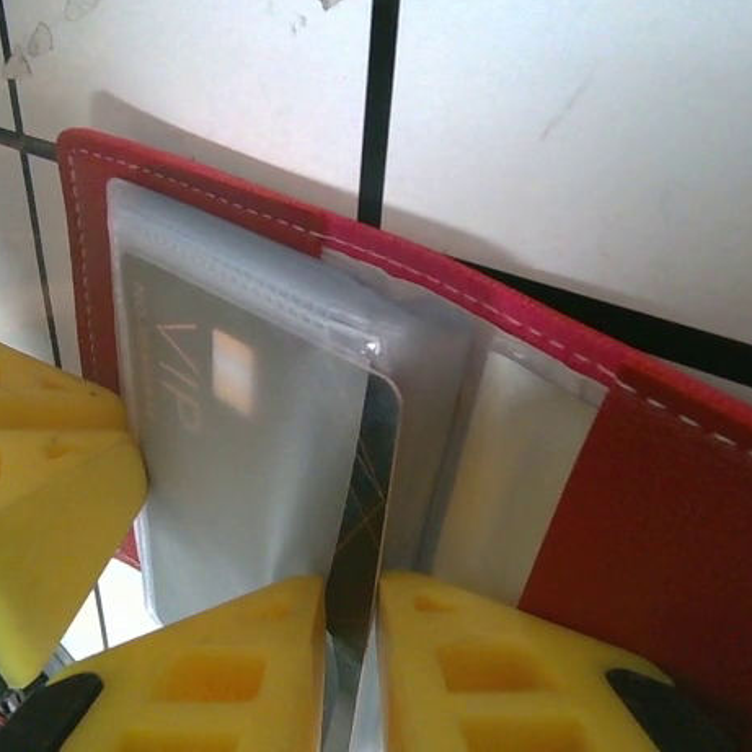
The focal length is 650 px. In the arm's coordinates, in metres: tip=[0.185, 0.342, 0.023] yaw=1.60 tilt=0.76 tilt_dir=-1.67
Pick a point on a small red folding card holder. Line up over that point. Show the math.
Small red folding card holder: pixel (700, 548)
Going straight down, the gripper lands at: (349, 605)
Gap right in the image ≈ 0.041 m
Gap up in the image ≈ 0.027 m
Image right, in the arm's axes = (cos(yaw), sin(yaw)) = (cos(1.60), sin(1.60)) = (-0.029, 1.000)
Image up, in the arm's axes = (-sin(yaw), cos(yaw)) = (-1.000, -0.029)
Move = gap right * image right + gap up * image up = 0.041 * (-0.029, 1.000) + 0.027 * (-1.000, -0.029) = (-0.028, 0.040) m
Goal = tip + move = (0.185, 0.342) + (-0.028, 0.040) = (0.157, 0.382) m
Length of the move = sqrt((-0.028)^2 + 0.040^2) = 0.049 m
Lined up before moving (within 0.02 m)? 0.049 >= 0.02, so no
